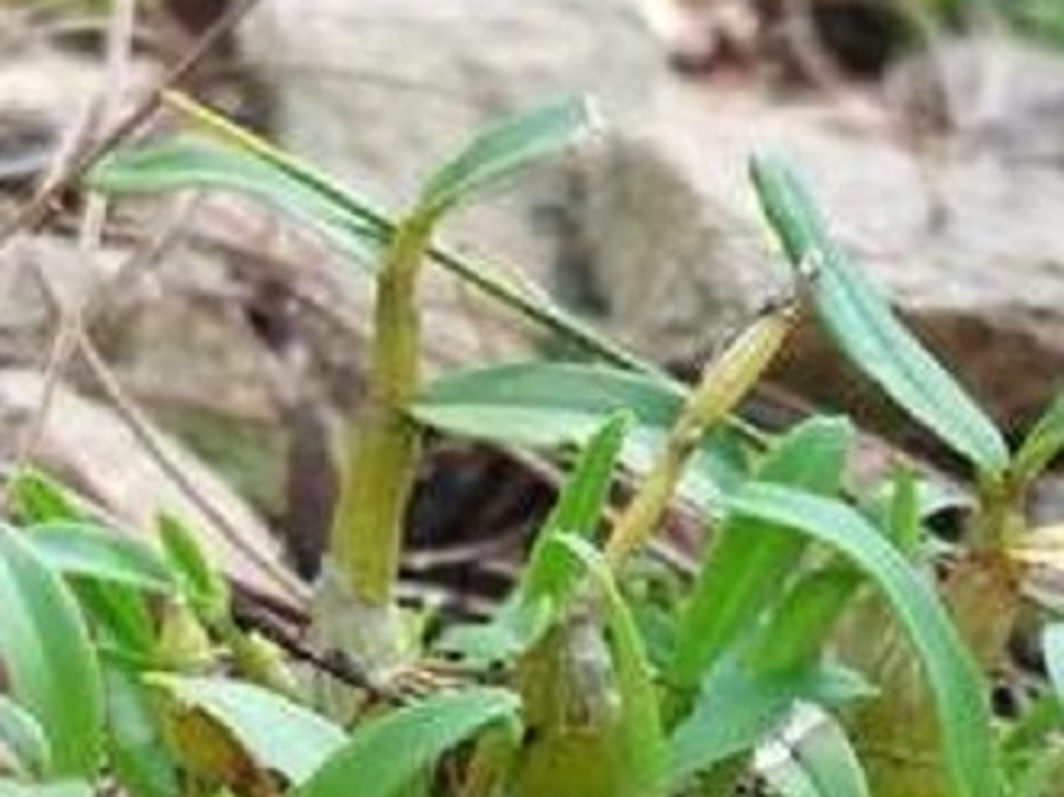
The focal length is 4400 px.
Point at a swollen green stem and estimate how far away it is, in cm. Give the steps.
Position in the image: (377, 467)
Edges: (355, 663), (409, 213)
Size in the image = √((409 - 355)² + (663 - 213)²) = 453 px
Real size ≈ 2.2 cm
Depth = focal length × real size / size in the image = 4400 × 2.2 / 453 = 21.4 cm
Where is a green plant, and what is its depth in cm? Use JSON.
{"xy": [647, 763], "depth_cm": 19.4}
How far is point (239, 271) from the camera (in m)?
0.283
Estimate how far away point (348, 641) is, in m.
0.211
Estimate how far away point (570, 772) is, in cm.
19.9
